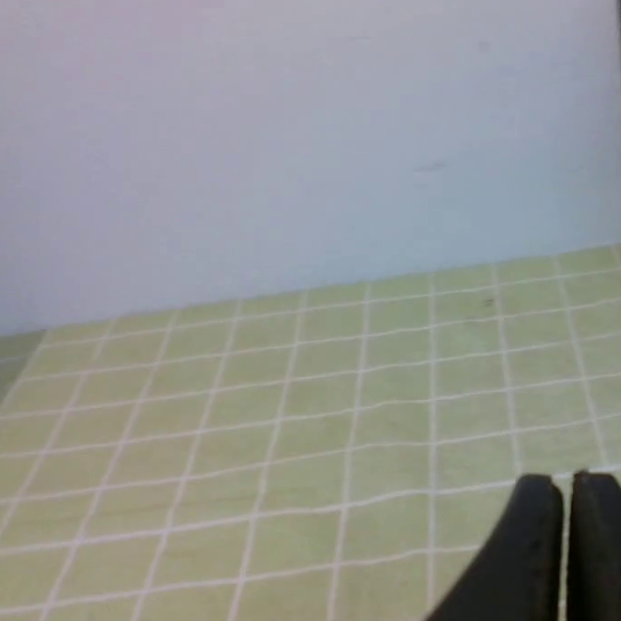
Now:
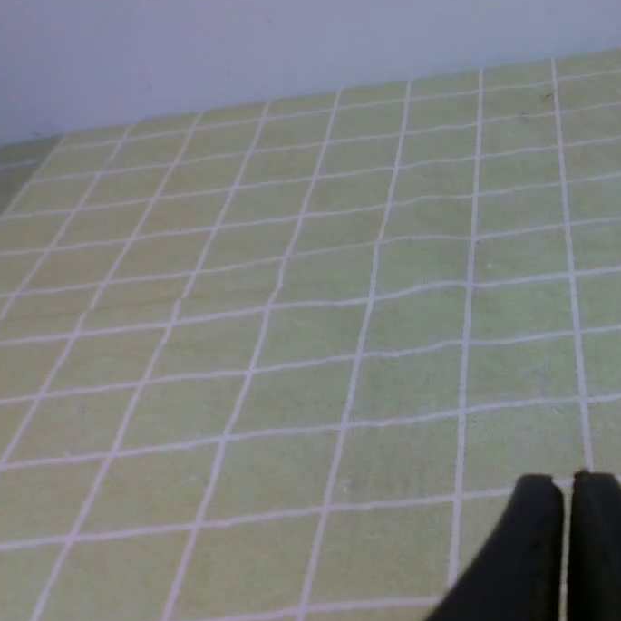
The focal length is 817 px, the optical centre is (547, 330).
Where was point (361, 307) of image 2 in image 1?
[336, 514]
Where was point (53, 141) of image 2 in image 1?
[38, 335]
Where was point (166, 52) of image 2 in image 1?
[151, 259]
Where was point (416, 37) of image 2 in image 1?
[378, 246]
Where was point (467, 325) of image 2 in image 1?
[431, 532]
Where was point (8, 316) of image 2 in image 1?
[10, 524]
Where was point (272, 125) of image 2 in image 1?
[247, 324]
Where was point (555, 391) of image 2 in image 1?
hidden
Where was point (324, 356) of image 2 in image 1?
[306, 565]
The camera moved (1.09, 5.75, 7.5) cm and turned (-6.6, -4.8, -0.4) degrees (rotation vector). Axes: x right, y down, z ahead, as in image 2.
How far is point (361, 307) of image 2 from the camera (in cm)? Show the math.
In image 1: (336, 514)
Lens distortion: small
Corrected for the turn = (336, 514) rotated by (6.6, 4.8, 0.4) degrees = (410, 414)
Disparity in y = 414 - 307 = 107 px
Pixels from centre = 414 - 330 = 84 px
Depth = (focal length * move down - pixels from centre * move ahead) / disparity = (817 * 5.75 - 84 * 7.5) / 107 = (4697.75 - 630) / 107 = 4067.75 / 107 = 38.0 cm
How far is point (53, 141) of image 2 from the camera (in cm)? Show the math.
In image 1: (38, 335)
Lens distortion: small
Corrected for the turn = (38, 335) rotated by (6.6, 4.8, 0.4) degrees = (126, 239)
Disparity in y = 239 - 141 = 98 px
Pixels from centre = 239 - 330 = -91 px
Depth = (focal length * move down - pixels from centre * move ahead) / disparity = (817 * 5.75 - (-91) * 7.5) / 98 = (4697.75 - (-682.5)) / 98 = 5380.25 / 98 = 54.9 cm
